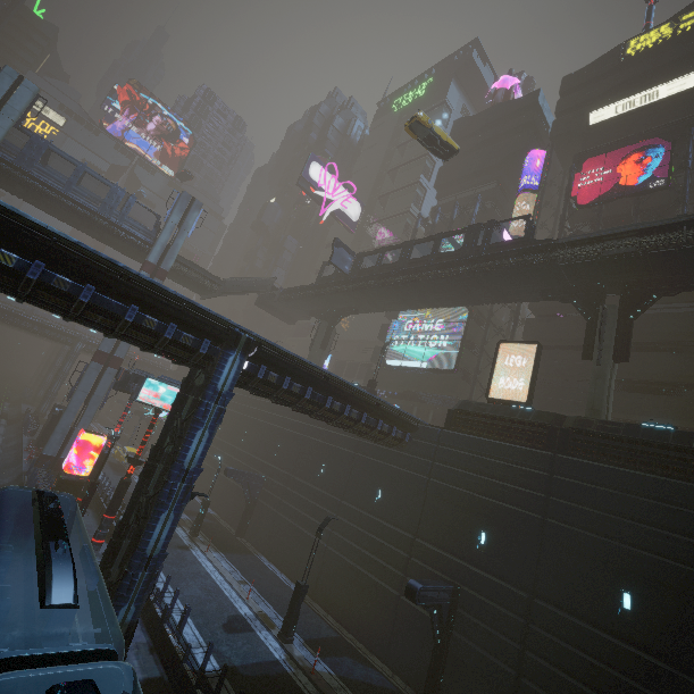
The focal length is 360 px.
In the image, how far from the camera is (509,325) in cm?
3841

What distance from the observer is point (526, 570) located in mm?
15970

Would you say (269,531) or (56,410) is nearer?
(269,531)

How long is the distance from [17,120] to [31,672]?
37261 millimetres

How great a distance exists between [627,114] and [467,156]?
1713 cm

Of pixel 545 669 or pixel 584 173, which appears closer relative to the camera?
pixel 545 669

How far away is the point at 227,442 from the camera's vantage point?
123 feet

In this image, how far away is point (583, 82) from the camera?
127 feet

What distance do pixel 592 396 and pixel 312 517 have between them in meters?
18.9

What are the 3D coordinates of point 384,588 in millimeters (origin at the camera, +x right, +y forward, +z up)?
(1995, 19682, -12944)

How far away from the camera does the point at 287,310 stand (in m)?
47.0

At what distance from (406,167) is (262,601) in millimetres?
66545

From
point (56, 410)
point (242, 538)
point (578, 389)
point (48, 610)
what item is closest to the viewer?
point (48, 610)

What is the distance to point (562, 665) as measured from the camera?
13869 mm

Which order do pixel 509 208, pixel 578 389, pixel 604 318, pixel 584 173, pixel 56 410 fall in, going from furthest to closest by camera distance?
pixel 509 208
pixel 56 410
pixel 584 173
pixel 578 389
pixel 604 318

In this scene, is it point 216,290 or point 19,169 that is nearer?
point 19,169

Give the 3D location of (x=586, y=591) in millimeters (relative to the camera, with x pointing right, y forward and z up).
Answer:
(9302, 14409, -9471)

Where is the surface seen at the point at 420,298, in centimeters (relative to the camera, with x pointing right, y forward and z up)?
(641, 3174, 430)

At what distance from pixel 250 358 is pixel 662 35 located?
49160mm

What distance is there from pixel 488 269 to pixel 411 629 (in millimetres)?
21375

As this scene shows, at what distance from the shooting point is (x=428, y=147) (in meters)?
27.4

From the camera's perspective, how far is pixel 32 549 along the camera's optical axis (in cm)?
1106

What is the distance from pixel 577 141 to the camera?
37893mm
